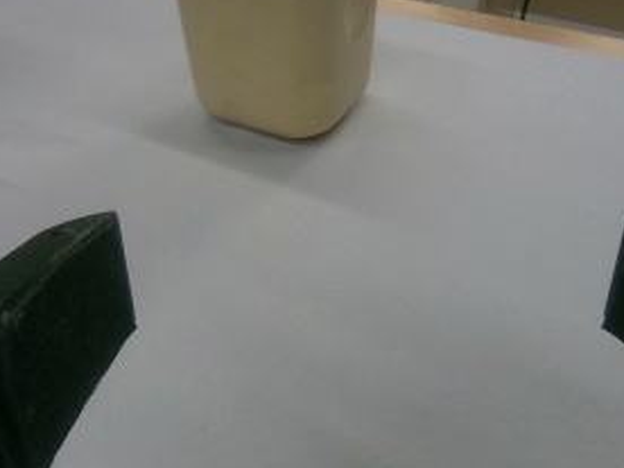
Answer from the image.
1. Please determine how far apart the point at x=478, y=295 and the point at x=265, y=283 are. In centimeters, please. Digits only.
8.4
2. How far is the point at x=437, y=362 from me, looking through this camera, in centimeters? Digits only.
16.8
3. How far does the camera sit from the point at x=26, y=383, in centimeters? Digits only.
6.3
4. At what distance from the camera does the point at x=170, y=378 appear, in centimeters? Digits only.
16.6
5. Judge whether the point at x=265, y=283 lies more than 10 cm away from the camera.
yep
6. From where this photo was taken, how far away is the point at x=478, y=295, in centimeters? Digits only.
18.9
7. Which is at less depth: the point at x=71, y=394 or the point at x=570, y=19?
point at x=71, y=394
